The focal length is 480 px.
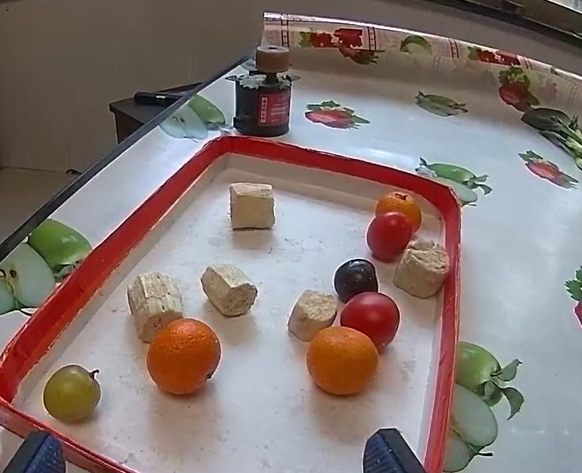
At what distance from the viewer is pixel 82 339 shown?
0.794 feet

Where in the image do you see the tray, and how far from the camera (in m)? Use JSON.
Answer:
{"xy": [451, 296], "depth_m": 0.273}

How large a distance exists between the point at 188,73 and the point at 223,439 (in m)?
1.576

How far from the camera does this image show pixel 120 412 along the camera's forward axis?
0.680ft

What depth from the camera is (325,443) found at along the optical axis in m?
0.207

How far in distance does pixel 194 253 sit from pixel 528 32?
4.655 feet

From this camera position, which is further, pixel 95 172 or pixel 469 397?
pixel 95 172

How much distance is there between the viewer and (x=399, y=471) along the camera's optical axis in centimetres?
9.3

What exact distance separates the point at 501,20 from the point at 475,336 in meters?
1.353

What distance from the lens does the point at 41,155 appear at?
1.903 metres

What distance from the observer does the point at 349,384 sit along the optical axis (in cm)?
21.9

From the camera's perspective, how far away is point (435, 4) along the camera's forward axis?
51.39 inches

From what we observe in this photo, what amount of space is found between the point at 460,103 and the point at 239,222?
492 mm

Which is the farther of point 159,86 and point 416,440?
point 159,86

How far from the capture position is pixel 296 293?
0.291m

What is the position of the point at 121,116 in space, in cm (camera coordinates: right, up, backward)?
(-47.3, 35.7, -129.0)

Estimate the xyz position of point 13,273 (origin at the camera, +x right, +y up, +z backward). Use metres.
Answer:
(-0.170, -0.019, -0.260)

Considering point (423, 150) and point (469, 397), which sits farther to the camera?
point (423, 150)
